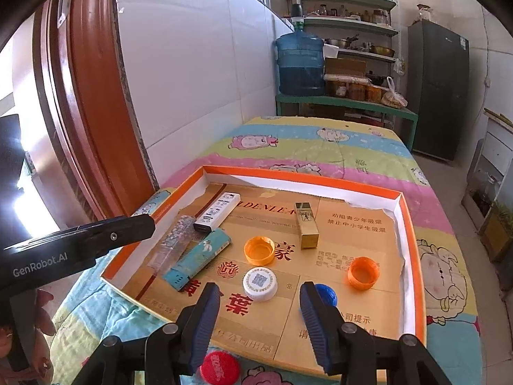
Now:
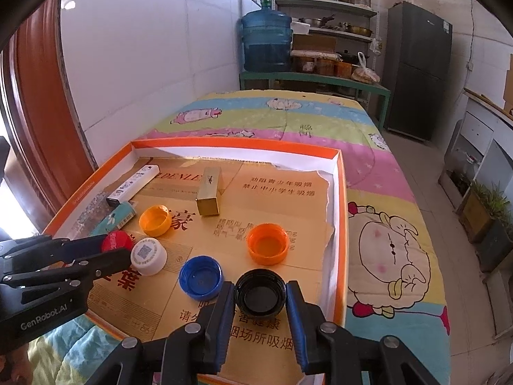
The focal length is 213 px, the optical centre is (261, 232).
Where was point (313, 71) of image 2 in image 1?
[345, 95]
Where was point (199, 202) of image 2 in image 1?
[303, 236]
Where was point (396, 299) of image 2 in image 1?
[445, 311]
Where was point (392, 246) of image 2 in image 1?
[441, 271]
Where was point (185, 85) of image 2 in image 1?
[233, 109]
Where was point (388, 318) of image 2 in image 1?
[442, 325]
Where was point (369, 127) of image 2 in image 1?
[410, 161]
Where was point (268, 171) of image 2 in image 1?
[344, 208]
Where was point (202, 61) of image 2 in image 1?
[247, 84]
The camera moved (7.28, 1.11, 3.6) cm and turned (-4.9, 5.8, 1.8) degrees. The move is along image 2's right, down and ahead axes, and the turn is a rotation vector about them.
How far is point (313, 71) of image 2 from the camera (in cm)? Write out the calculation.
Match in image 1: (345, 95)
Lens distortion: too large to triangulate
Depth ≈ 87.8 cm
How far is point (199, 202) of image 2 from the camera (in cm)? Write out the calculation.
Match in image 1: (303, 236)
Lens distortion: small
Without the rotation = (303, 236) rotated by (4.9, -5.8, -1.8) degrees = (281, 217)
Disparity in x = 281 - 199 = 82 px
Pixels from centre = 281 - 261 = 20 px
Depth = (focal length * move right - pixels from centre * move ahead) / disparity = (213 * 7.28 - 20 * 3.6) / 82 = (1550.64 - 72) / 82 = 1478.64 / 82 = 18.0 cm
